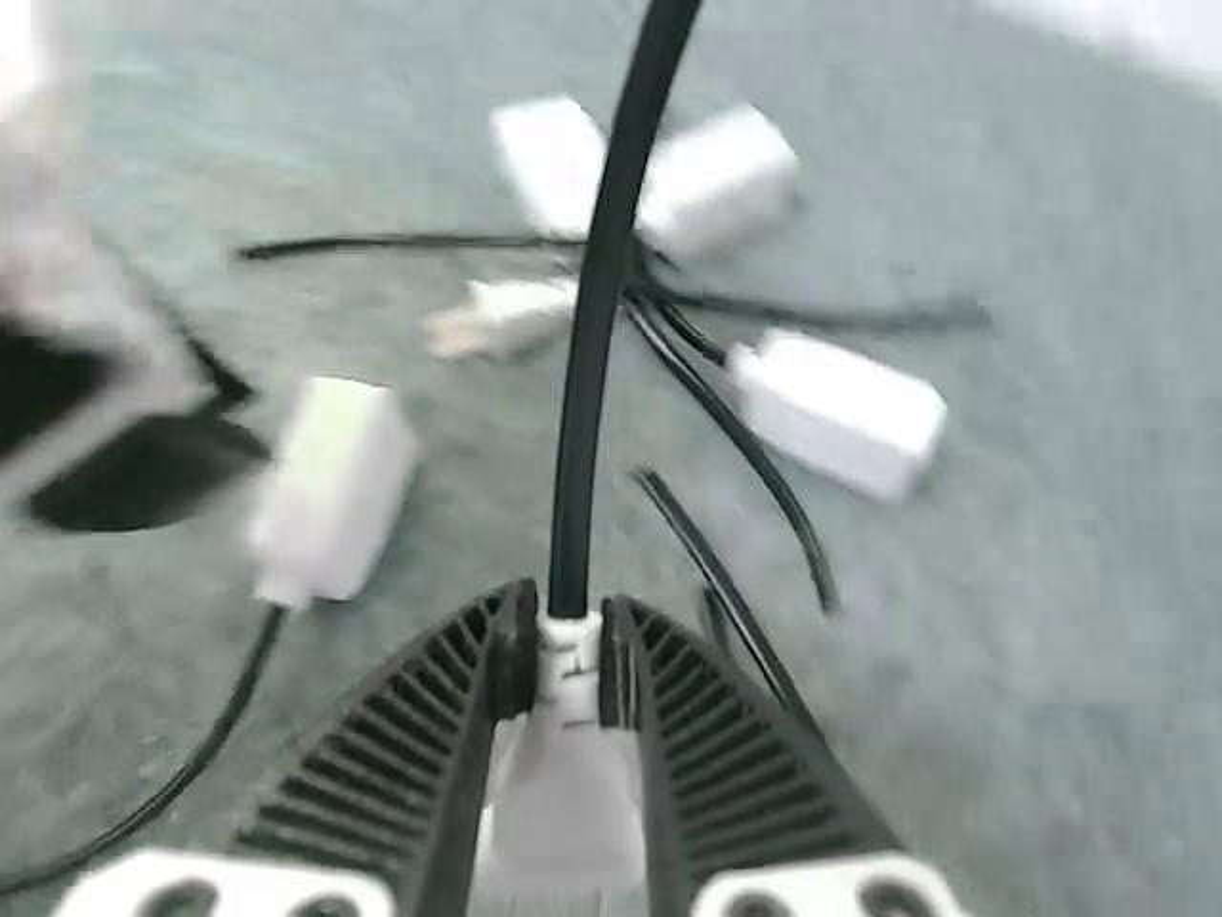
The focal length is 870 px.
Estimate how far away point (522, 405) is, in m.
0.268
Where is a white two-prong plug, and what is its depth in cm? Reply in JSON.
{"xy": [558, 774], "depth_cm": 12.9}
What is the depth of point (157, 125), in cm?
31.7
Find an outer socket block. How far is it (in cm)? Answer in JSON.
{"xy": [841, 411], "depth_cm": 24.0}
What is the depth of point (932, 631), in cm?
23.1
